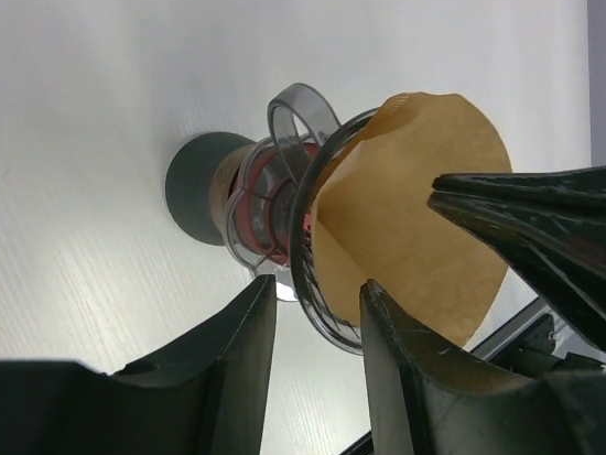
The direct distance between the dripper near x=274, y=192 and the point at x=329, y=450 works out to 14.6 in.
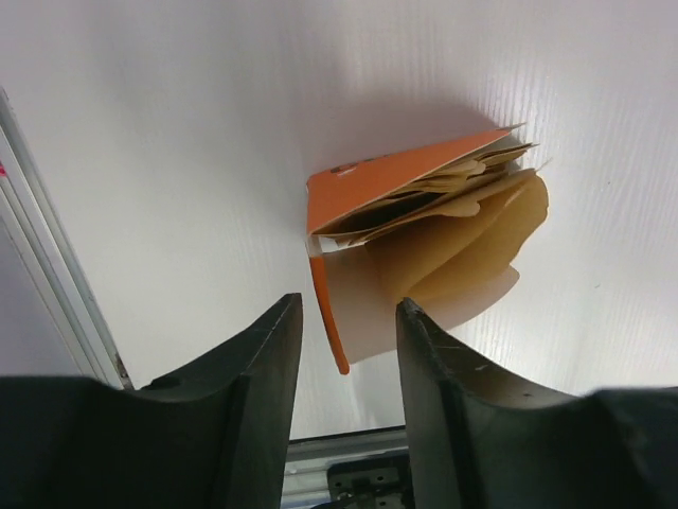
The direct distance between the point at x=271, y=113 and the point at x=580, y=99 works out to 7.3 in.
